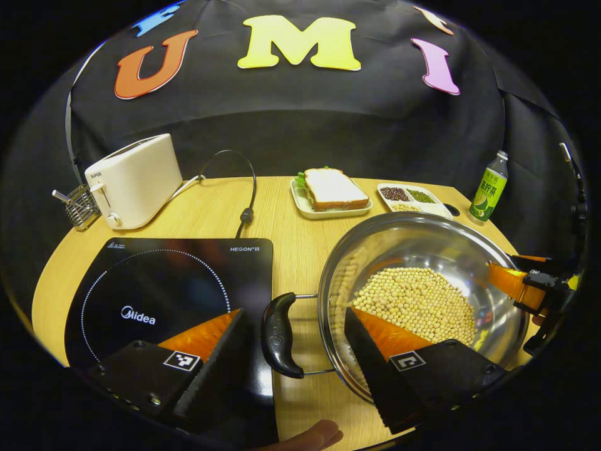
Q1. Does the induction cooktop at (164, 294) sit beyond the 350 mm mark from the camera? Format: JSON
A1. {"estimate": false}

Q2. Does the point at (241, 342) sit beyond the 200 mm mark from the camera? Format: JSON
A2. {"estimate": false}

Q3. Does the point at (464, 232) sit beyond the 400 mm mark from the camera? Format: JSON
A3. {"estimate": false}

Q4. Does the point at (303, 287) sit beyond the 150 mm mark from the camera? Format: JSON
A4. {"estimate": true}

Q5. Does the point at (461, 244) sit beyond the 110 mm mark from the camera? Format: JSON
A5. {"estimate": true}

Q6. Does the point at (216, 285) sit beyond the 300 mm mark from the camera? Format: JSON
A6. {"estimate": false}

